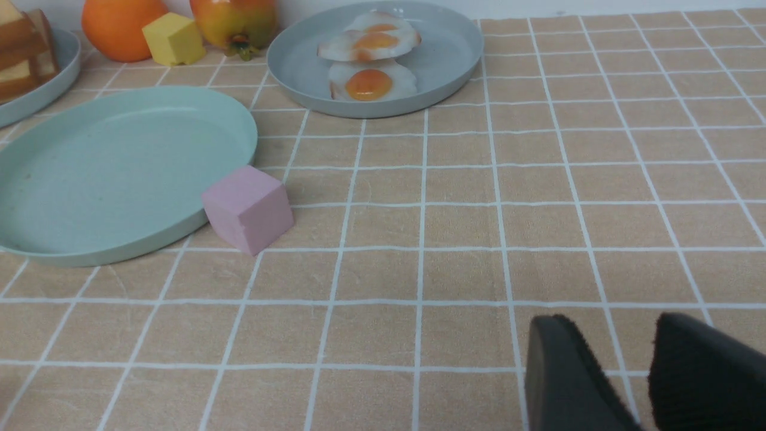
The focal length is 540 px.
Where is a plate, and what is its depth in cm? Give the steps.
Position in the image: (443, 60)
Edges: (268, 66), (482, 53)
Span in the image = sqrt((482 - 268)^2 + (66 - 53)^2) = 214 px
Actual span ≈ 18.5 cm
Distance = focal length * actual span / span in the image = 540 * 18.5 / 214 = 46.7 cm
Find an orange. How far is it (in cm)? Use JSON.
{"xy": [115, 18], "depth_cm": 49.4}
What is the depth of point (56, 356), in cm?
28.2
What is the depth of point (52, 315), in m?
0.301
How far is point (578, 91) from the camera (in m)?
0.434
